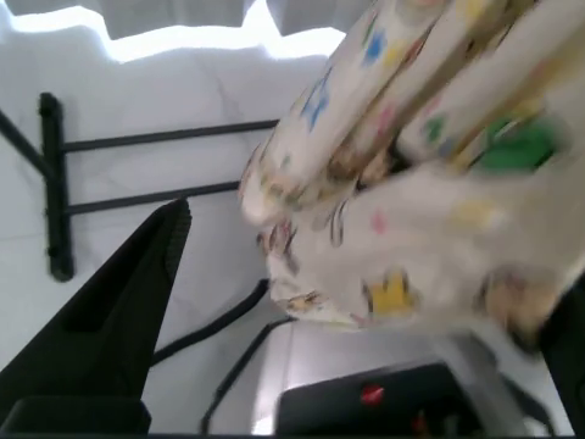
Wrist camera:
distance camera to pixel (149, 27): 0.966 meters.
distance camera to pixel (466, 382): 0.549 meters.
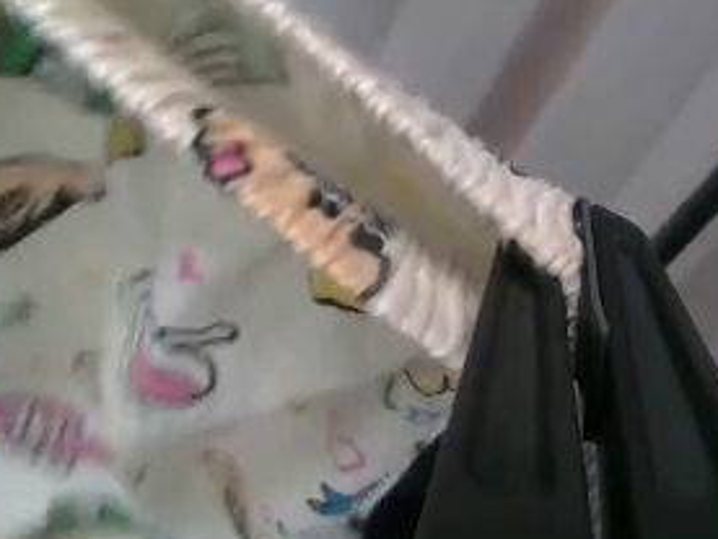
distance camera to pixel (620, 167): 1.130 meters.
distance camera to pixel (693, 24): 0.951 meters.
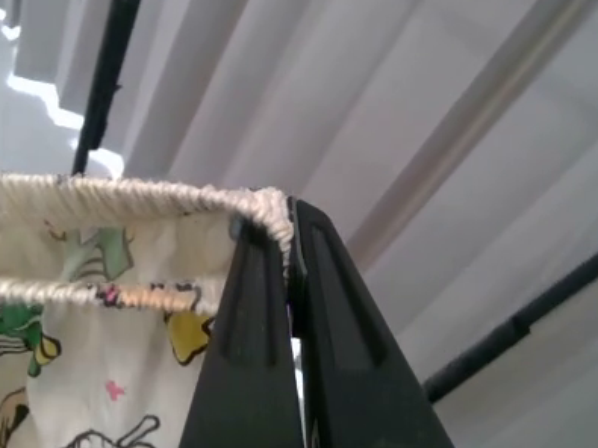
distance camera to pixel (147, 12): 1.233 meters.
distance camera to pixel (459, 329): 1.112 meters.
